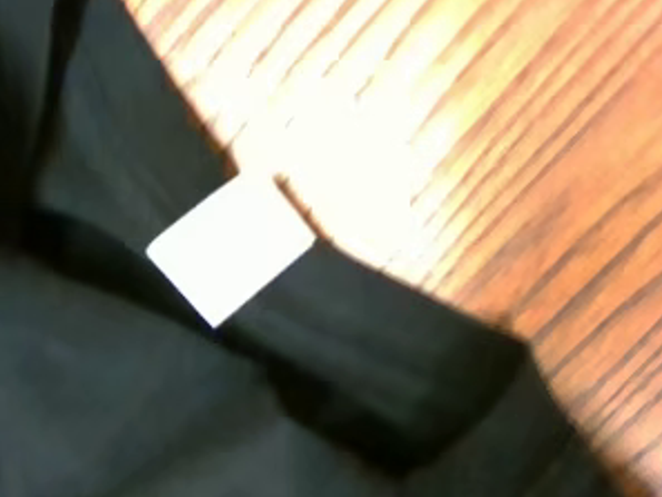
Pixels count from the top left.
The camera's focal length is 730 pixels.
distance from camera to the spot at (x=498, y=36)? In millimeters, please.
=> Approx. 197 mm
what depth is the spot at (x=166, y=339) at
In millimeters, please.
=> Approx. 187 mm
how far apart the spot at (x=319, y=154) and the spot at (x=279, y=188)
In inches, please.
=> Approx. 0.6 in
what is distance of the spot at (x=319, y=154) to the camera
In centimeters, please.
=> Approx. 20.5 cm
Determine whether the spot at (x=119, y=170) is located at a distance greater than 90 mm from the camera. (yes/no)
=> Yes
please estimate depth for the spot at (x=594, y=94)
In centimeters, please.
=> Approx. 19.4 cm
